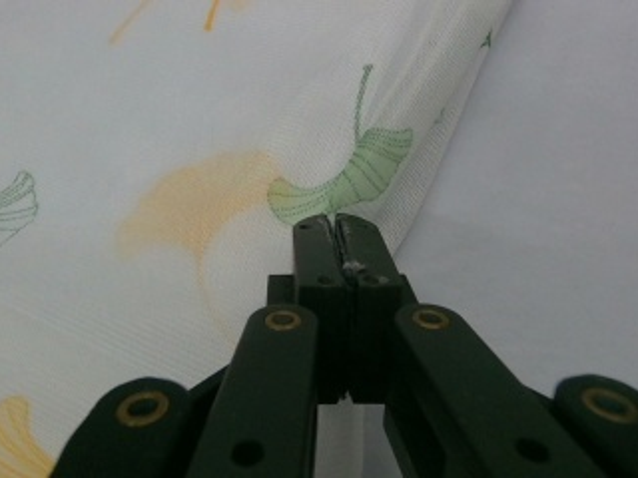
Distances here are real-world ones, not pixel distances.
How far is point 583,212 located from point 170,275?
140mm

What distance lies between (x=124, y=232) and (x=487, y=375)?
0.14m

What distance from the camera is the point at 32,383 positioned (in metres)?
0.14

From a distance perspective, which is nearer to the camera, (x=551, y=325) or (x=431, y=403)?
(x=431, y=403)

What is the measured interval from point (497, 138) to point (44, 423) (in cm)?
18.0

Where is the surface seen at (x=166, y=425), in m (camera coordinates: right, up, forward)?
(-0.019, -0.023, 0.053)

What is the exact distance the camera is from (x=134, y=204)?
165mm

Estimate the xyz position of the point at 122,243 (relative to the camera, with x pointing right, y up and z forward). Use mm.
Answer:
(-73, -2, 160)

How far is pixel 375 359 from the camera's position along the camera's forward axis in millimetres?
80

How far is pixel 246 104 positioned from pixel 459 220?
0.10m

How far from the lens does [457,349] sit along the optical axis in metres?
0.07

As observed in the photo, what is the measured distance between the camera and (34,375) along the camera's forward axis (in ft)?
0.48

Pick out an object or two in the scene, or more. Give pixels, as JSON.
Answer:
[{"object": "bag", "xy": [82, 120]}]

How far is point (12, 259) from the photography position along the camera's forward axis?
0.16m

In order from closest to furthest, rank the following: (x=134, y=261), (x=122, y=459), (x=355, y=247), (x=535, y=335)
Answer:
(x=122, y=459) < (x=355, y=247) < (x=535, y=335) < (x=134, y=261)

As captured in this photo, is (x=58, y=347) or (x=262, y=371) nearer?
(x=262, y=371)

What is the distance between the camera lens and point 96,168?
17.4cm

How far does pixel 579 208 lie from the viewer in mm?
142
